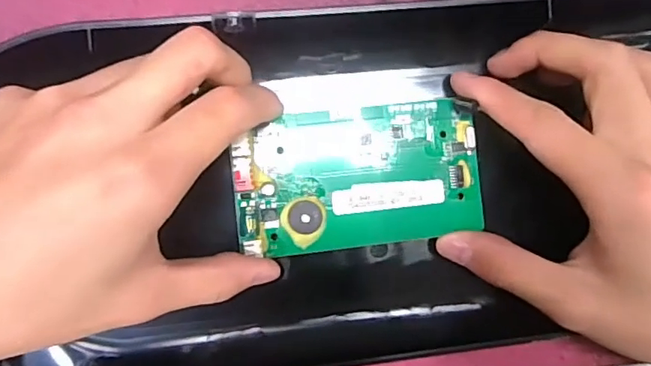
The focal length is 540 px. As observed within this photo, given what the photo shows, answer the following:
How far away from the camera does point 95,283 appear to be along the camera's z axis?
0.556 ft

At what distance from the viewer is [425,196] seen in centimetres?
23.7

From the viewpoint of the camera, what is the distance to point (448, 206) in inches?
9.37

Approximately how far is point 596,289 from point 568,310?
1.4 centimetres

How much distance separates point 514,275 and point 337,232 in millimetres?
76

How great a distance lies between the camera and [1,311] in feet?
0.525

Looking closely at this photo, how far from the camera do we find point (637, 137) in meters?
0.206

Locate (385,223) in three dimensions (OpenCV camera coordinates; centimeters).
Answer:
(2.6, 1.8, 23.5)

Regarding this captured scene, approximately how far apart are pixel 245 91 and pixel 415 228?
96 mm

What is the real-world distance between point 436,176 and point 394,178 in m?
0.019

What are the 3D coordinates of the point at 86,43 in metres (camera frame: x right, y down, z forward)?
(-0.084, -0.049, 0.190)

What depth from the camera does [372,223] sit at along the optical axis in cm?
23.4

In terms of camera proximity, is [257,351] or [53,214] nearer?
[53,214]

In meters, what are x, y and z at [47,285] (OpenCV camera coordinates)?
(-0.083, 0.031, 0.162)

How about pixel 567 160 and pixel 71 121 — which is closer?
pixel 71 121

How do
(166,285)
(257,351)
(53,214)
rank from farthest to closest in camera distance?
1. (257,351)
2. (166,285)
3. (53,214)

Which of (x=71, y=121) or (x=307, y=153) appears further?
(x=307, y=153)

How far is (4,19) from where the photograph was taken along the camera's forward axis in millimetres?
226

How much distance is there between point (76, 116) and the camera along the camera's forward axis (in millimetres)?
162

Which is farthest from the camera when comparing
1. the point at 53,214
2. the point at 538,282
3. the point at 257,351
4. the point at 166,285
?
the point at 257,351

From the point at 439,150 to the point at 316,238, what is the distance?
0.067 m

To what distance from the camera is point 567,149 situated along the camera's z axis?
20.6 centimetres

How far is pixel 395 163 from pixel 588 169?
0.076 metres
